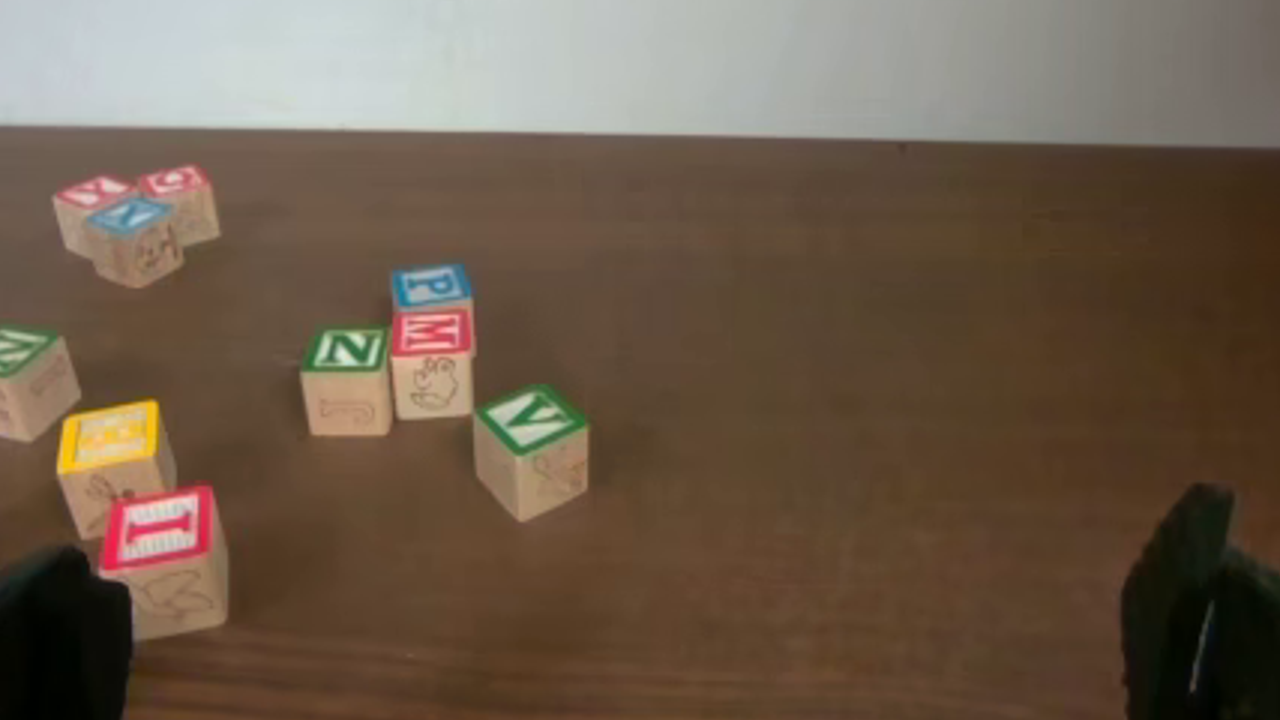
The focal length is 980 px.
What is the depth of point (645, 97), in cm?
61.4
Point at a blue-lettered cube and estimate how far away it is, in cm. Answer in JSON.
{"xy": [136, 247], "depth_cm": 45.5}
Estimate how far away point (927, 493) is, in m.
0.348
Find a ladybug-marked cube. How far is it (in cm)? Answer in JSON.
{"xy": [529, 430], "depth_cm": 32.9}
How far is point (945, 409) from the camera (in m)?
0.389
